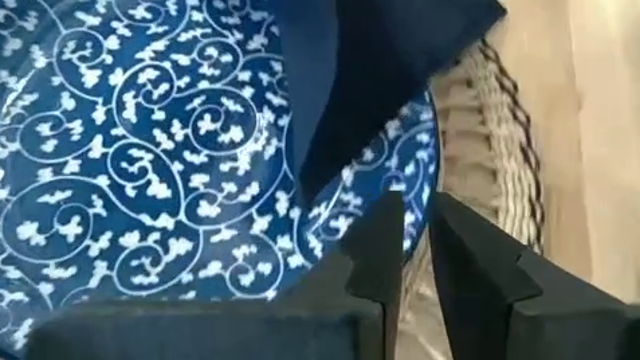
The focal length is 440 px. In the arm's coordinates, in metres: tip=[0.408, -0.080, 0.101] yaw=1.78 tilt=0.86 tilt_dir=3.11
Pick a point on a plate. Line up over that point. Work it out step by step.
Plate: at (120, 190)
Going straight down, the gripper lands at: (342, 275)
Offset right in the picture: about -0.095 m
Offset up in the picture: about 0.028 m
Picture right, in the arm's axes = (cos(yaw), sin(yaw)) = (cos(1.78), sin(1.78)) = (-0.208, 0.978)
Picture up, in the arm's axes = (-sin(yaw), cos(yaw)) = (-0.978, -0.208)
Move = offset right * picture right + offset up * picture up = -0.095 * (-0.208, 0.978) + 0.028 * (-0.978, -0.208) = (-0.008, -0.099) m
Target = tip + move = (0.408, -0.080) + (-0.008, -0.099) = (0.400, -0.179) m
Length of the move = sqrt((-0.008)^2 + (-0.099)^2) = 0.099 m
Lined up already (within 0.02 m)? 0.099 >= 0.02, so no
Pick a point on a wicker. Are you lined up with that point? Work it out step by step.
Wicker: at (489, 152)
Going straight down, the gripper lands at: (342, 275)
Offset right in the picture: about 0.085 m
Offset up in the picture: about 0.072 m
Picture right, in the arm's axes = (cos(yaw), sin(yaw)) = (cos(1.78), sin(1.78)) = (-0.208, 0.978)
Picture up, in the arm's axes = (-sin(yaw), cos(yaw)) = (-0.978, -0.208)
Move = offset right * picture right + offset up * picture up = 0.085 * (-0.208, 0.978) + 0.072 * (-0.978, -0.208) = (-0.088, 0.068) m
Target = tip + move = (0.408, -0.080) + (-0.088, 0.068) = (0.320, -0.012) m
Length of the move = sqrt((-0.088)^2 + 0.068^2) = 0.111 m
Lined up (within 0.02 m)? 0.111 >= 0.02, so no
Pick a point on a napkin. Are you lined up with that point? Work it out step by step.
Napkin: at (385, 6)
Going straight down, the gripper lands at: (342, 275)
Offset right in the picture: about 0.015 m
Offset up in the picture: about 0.136 m
Picture right, in the arm's axes = (cos(yaw), sin(yaw)) = (cos(1.78), sin(1.78)) = (-0.208, 0.978)
Picture up, in the arm's axes = (-sin(yaw), cos(yaw)) = (-0.978, -0.208)
Move = offset right * picture right + offset up * picture up = 0.015 * (-0.208, 0.978) + 0.136 * (-0.978, -0.208) = (-0.136, -0.014) m
Target = tip + move = (0.408, -0.080) + (-0.136, -0.014) = (0.272, -0.094) m
Length of the move = sqrt((-0.136)^2 + (-0.014)^2) = 0.137 m
Lined up (within 0.02 m)? 0.137 >= 0.02, so no
